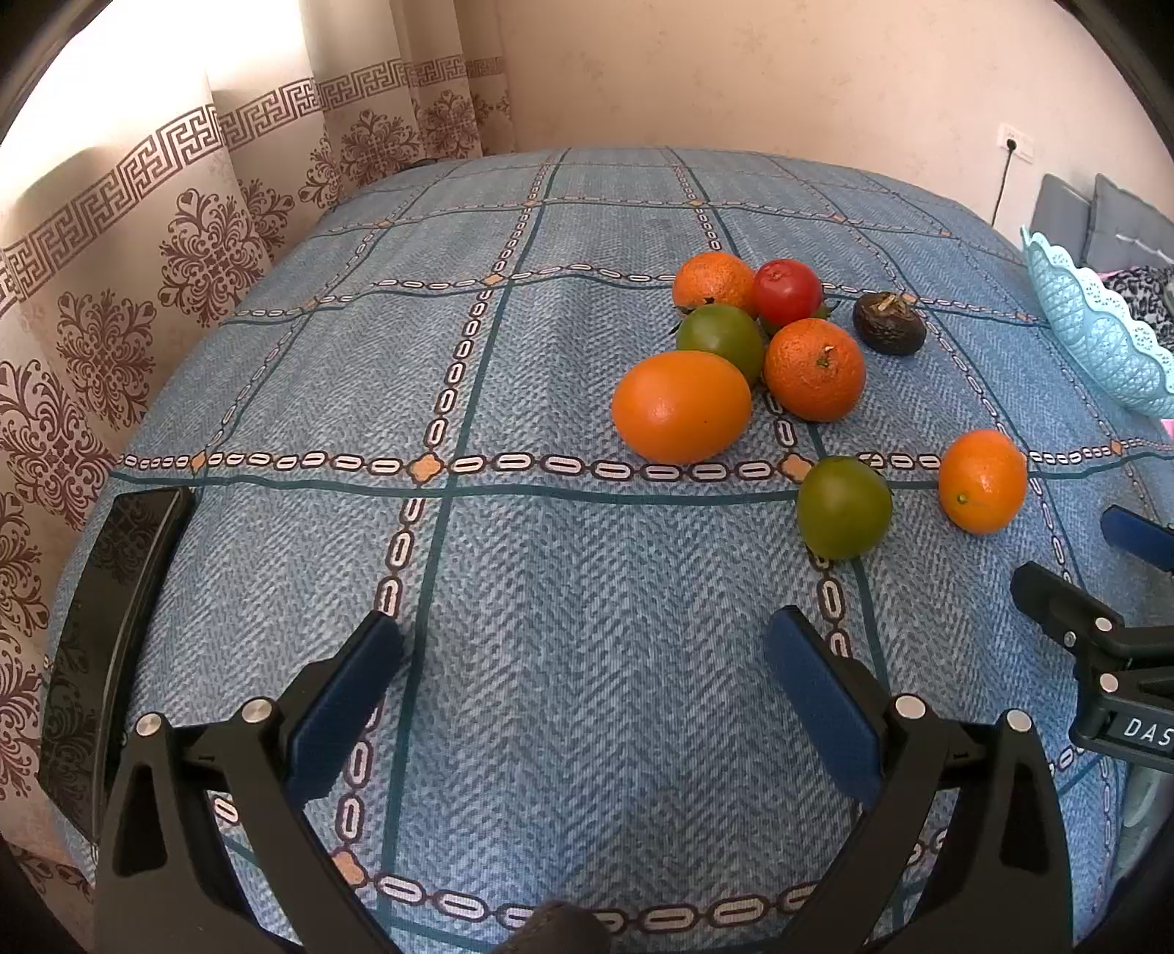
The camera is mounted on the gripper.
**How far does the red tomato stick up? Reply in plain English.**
It's 42 mm tall.

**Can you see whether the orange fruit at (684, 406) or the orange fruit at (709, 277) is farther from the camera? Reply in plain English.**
Looks like the orange fruit at (709, 277).

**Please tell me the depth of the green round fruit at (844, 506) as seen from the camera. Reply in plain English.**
The green round fruit at (844, 506) sits about 106 mm away.

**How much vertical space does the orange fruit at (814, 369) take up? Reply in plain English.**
It stands 32 mm high.

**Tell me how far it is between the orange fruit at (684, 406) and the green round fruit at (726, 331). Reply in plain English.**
They're about 41 mm apart.

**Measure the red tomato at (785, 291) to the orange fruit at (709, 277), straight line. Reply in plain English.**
They're about 31 mm apart.

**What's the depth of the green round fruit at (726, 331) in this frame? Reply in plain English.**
Depth: 144 mm.

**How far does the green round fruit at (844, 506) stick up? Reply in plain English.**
It's 24 mm tall.

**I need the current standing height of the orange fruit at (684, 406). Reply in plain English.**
Its top is 28 mm up.

